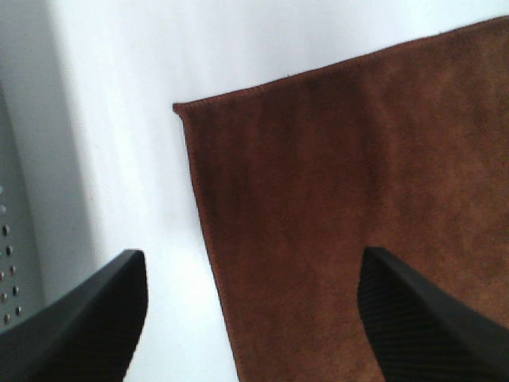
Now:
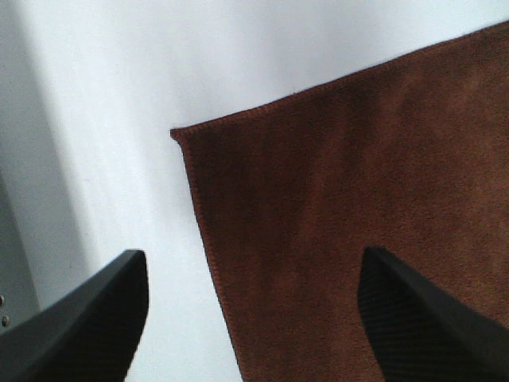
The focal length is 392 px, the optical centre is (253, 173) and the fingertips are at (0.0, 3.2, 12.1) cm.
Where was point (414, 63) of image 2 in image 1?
[396, 55]
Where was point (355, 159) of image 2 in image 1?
[342, 139]
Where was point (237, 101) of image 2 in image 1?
[235, 80]
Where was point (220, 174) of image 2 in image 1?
[218, 149]
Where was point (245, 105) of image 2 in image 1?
[242, 85]
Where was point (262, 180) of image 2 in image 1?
[256, 157]
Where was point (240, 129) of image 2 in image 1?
[237, 106]
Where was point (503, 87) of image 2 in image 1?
[474, 80]
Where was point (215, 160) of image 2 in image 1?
[214, 134]
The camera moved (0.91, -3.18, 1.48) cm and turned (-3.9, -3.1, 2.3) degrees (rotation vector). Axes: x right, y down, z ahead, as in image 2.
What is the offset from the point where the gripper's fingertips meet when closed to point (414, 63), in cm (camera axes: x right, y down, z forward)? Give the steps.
Match in image 1: (396, 55)
Lens distortion: small
Without the rotation = (396, 55) rotated by (3.9, 3.1, -2.3) degrees = (419, 16)
Shift in y = 16 - 63 = -47 px
Pixels from centre = 16 - 173 = -157 px
Depth = (focal length * move down - pixels from centre * move ahead) / shift = (392 * (-3.18) - (-157) * 1.48) / (-47) = (-1246.56 - (-232.36)) / (-47) = -1014.2 / (-47) = 21.6 cm
Right of the camera = (x - centre x) * depth / focal length = (414 - 253) * 21.6 / 392 = 8.9 cm
Down from the camera = (y - centre y) * depth / focal length = (63 - 173) * 21.6 / 392 = -6.1 cm
From the fingertips = (right, down, depth) - fingertips = (8.9, -6.1, 21.6) - (0.0, 3.2, 12.1) = (8.9, -9.3, 9.5) cm
Between the fingers? no
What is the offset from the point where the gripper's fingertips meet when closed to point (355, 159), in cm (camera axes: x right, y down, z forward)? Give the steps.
Match in image 1: (342, 139)
Lens distortion: small
Without the rotation = (342, 139) rotated by (3.9, 3.1, -2.3) degrees = (363, 107)
Shift in y = 107 - 159 = -52 px
Pixels from centre = 107 - 173 = -66 px
Depth = (focal length * move down - pixels from centre * move ahead) / shift = (392 * (-3.18) - (-66) * 1.48) / (-52) = (-1246.56 - (-97.68)) / (-52) = -1148.88 / (-52) = 22.1 cm
Right of the camera = (x - centre x) * depth / focal length = (355 - 253) * 22.1 / 392 = 5.8 cm
Down from the camera = (y - centre y) * depth / focal length = (159 - 173) * 22.1 / 392 = -0.8 cm
From the fingertips = (right, down, depth) - fingertips = (5.8, -0.8, 22.1) - (0.0, 3.2, 12.1) = (5.8, -4.0, 10.0) cm
Between the fingers? no
